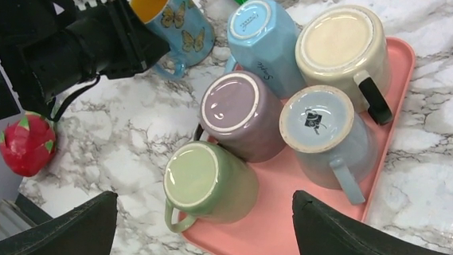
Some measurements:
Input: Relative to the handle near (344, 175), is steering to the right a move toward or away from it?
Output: toward
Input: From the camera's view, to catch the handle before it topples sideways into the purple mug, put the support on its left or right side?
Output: left
